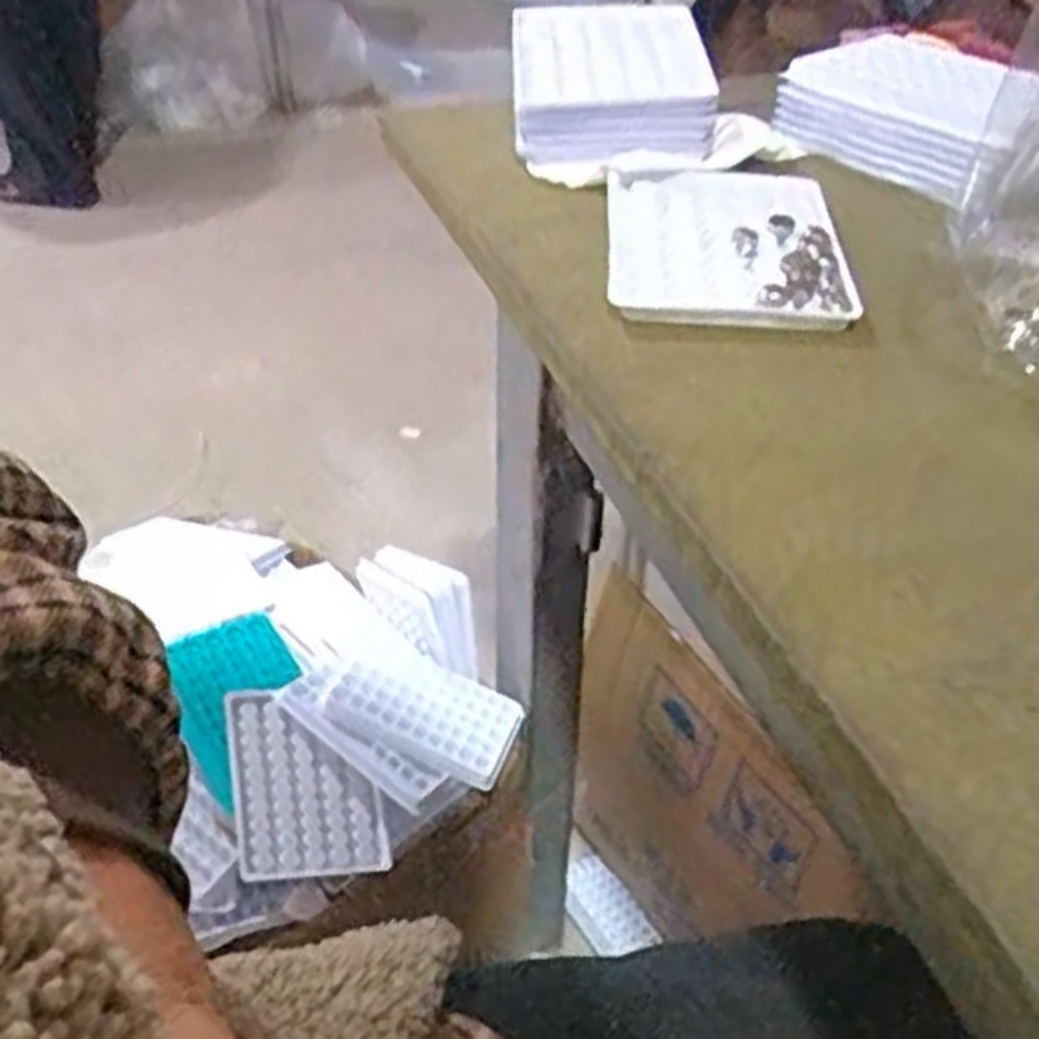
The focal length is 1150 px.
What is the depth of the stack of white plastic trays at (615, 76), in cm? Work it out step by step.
Edge pixels: (512, 88), (719, 88)
Physical span ≈ 10.3 cm
Span in pixels = 719 - 512 = 207 px
Depth = focal length × physical span / span in pixels = 1150 × 10.3 / 207 = 57.2 cm
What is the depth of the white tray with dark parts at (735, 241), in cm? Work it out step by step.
Edge pixels: (607, 256), (848, 263)
Physical span ≈ 9.9 cm
Span in pixels = √((848 - 607)² + (263 - 256)²) = 241 px
Depth = focal length × physical span / span in pixels = 1150 × 9.9 / 241 = 47.2 cm
